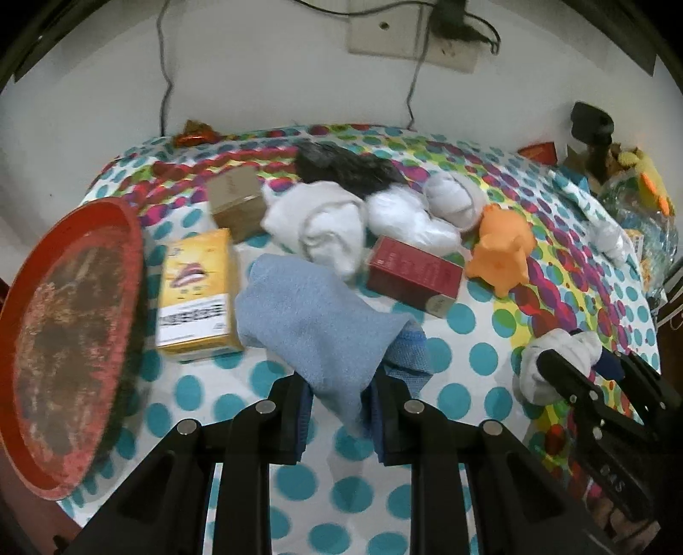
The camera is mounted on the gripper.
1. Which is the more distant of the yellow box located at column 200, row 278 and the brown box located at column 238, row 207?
the brown box
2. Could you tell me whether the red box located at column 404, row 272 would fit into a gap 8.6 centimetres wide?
yes
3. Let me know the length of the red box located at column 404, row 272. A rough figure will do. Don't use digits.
six centimetres
